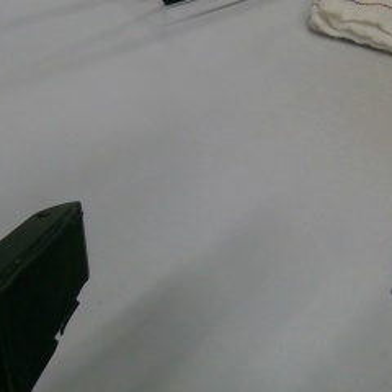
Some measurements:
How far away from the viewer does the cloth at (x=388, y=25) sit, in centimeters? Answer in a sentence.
The cloth at (x=388, y=25) sits 26.6 cm from the camera.
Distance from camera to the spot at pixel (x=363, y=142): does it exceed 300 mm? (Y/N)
N
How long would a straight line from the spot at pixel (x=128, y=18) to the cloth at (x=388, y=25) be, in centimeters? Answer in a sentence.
The spot at pixel (x=128, y=18) and the cloth at (x=388, y=25) sit about 19.6 cm from each other.
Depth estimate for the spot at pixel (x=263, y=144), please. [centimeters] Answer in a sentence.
From the lens, the spot at pixel (x=263, y=144) is about 19.9 cm away.
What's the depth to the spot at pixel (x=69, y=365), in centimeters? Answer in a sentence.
Along the camera's viewing axis, the spot at pixel (x=69, y=365) is 12.5 cm out.
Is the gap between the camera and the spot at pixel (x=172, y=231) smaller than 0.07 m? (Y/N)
N
